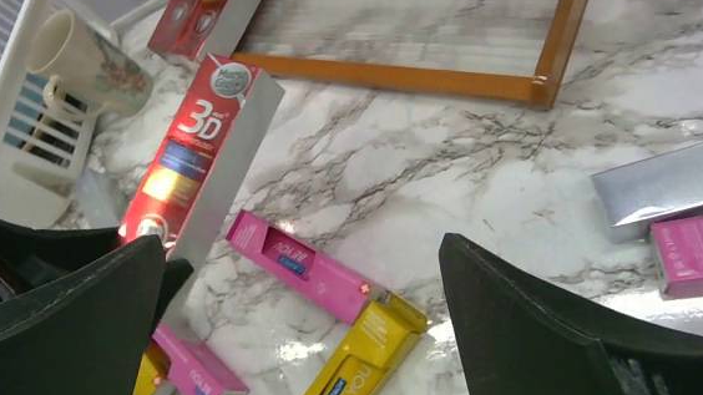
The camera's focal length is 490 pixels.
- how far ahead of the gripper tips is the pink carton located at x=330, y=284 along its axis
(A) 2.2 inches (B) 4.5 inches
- (B)
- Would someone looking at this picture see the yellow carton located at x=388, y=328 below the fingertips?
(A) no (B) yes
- (B)
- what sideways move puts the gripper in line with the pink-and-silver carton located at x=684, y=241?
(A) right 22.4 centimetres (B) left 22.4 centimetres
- (A)
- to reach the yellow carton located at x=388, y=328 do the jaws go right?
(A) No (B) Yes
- (B)
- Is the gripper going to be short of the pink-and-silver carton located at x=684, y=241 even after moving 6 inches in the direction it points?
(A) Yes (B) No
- (B)
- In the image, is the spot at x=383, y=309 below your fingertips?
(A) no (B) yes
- (B)
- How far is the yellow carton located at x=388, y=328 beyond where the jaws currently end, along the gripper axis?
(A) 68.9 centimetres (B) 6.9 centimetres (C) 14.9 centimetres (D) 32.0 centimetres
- (B)
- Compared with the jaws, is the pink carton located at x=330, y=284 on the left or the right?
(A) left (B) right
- (B)
